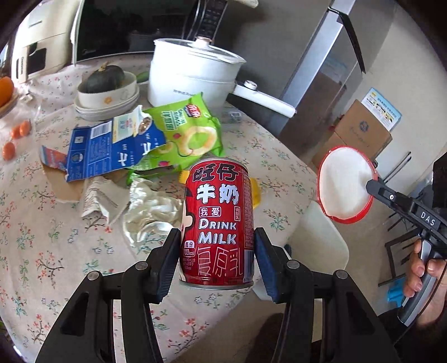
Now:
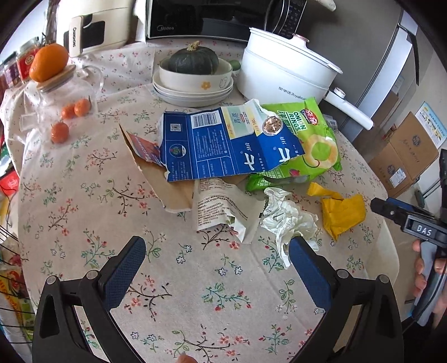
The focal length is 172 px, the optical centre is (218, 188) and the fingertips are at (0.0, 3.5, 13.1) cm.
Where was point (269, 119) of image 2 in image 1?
[143, 120]
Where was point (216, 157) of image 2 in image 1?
[101, 159]
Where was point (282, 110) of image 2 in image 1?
[167, 110]
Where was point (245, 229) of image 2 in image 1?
[109, 214]
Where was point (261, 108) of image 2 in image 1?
[141, 112]
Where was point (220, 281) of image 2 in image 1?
[95, 259]
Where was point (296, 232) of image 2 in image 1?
[144, 214]
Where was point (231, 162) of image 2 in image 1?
[110, 161]
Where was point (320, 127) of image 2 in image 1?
[202, 119]
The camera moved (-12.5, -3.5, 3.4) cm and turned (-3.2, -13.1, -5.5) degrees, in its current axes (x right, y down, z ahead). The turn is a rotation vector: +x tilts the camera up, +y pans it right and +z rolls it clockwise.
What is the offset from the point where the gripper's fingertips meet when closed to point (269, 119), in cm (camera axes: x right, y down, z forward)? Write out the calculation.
Match in image 1: (143, 120)
Lens distortion: too large to triangulate
Estimated depth ≈ 22.4 cm
Right of the camera ≈ 7.3 cm
Down from the camera ≈ -9.9 cm
From the fingertips = (right, down, depth) - fingertips = (7.3, -9.9, 22.4) - (0.0, 3.5, 13.1) = (7.3, -13.4, 9.3) cm
Between the fingers? no
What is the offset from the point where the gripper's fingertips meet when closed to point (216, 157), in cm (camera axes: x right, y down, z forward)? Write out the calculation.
Match in image 1: (101, 159)
Lens distortion: too large to triangulate
Estimated depth ≈ 22.6 cm
Right of the camera = (x - centre x) × depth / focal length = (216 - 218) × 22.6 / 172 = -0.3 cm
Down from the camera = (y - centre y) × depth / focal length = (157 - 188) × 22.6 / 172 = -4.1 cm
From the fingertips = (right, down, depth) - fingertips = (-0.3, -4.1, 22.6) - (0.0, 3.5, 13.1) = (-0.3, -7.6, 9.5) cm
Between the fingers? no
